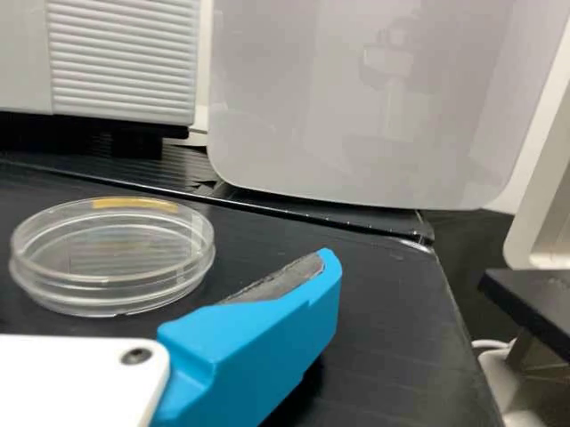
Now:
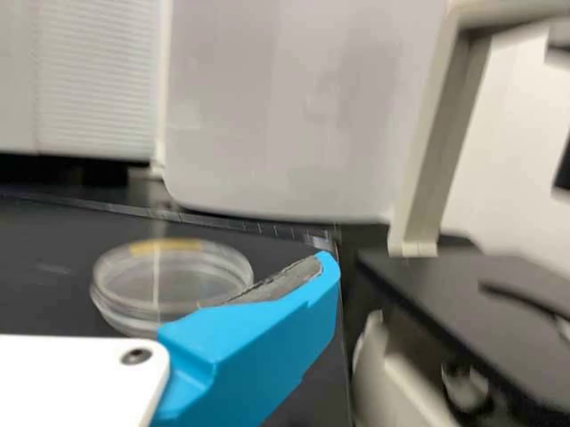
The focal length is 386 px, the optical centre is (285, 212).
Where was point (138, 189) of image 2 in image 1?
[174, 161]
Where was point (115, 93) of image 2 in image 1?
[144, 38]
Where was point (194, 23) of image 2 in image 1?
out of view
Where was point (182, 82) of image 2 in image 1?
[230, 15]
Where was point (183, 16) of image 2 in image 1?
out of view
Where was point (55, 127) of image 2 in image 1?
[73, 83]
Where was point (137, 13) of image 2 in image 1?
out of view
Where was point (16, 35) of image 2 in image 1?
out of view
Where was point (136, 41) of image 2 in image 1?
out of view
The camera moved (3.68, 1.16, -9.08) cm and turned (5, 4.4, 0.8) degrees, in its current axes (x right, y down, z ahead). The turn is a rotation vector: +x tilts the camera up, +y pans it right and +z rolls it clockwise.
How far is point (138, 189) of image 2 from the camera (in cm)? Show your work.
Match in image 1: (174, 161)
Lens distortion: small
With the camera's turn undone = (174, 161) rotated by (-5, -4.4, -0.8) degrees = (142, 196)
Parallax in y = 196 - 189 = 7 px, too small to triangulate
Depth by eye ≈ 48.3 cm
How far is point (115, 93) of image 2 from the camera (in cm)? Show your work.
Match in image 1: (144, 38)
Lens distortion: small
With the camera's turn undone = (144, 38) rotated by (-5, -4.4, -0.8) degrees = (113, 75)
Parallax in y = 75 - 93 = -18 px
Pixels from centre = 75 - 212 = -137 px
Depth = (focal length * move down - pixels from centre * move ahead) / parallax = (386 * 1.16 - (-137) * (-9.08)) / (-18) = (447.76 - 1243.96) / (-18) = -796.2 / (-18) = 44.2 cm
